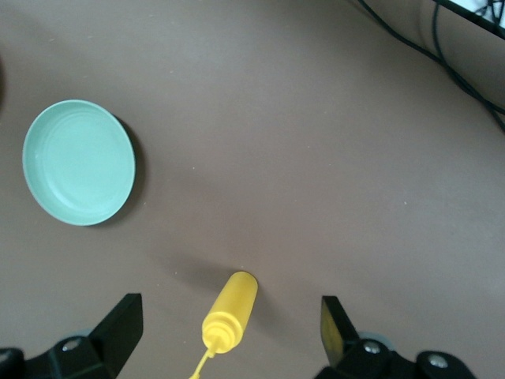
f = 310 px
fingertips—the yellow squeeze bottle distance? I need it in inches.
Answer:
8.0 inches.
